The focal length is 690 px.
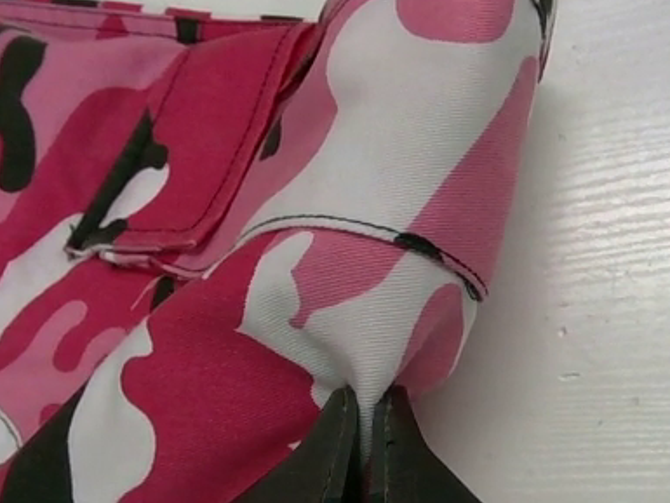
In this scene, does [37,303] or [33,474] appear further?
[37,303]

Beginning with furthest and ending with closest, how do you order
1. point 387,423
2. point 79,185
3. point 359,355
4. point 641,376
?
point 79,185 > point 641,376 > point 359,355 > point 387,423

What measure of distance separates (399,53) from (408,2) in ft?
0.04

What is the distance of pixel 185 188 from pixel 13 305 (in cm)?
7.7

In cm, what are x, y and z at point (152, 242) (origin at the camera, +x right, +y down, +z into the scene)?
(-5.9, -0.2, 23.0)

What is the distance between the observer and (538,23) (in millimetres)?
162

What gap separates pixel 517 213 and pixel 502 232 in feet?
0.25

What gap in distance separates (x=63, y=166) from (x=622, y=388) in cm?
20.7

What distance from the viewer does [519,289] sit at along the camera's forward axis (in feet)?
0.71

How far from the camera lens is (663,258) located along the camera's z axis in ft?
0.67

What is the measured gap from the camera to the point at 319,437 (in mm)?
109

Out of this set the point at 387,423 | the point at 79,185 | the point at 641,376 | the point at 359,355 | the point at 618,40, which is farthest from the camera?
the point at 79,185

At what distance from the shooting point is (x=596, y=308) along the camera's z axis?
0.682 feet

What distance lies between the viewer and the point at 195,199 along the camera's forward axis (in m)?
0.23

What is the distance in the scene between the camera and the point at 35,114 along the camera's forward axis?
269 millimetres

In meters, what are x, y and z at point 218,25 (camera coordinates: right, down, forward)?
(-0.045, -0.088, 0.281)

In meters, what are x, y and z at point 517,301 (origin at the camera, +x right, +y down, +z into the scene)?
(0.059, 0.016, 0.217)

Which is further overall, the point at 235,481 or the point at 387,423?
the point at 235,481

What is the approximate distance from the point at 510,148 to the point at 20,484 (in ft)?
0.47

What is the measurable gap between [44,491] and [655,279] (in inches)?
7.06

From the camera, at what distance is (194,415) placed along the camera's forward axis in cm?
15.2

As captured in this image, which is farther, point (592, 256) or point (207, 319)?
point (592, 256)

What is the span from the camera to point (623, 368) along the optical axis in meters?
0.20
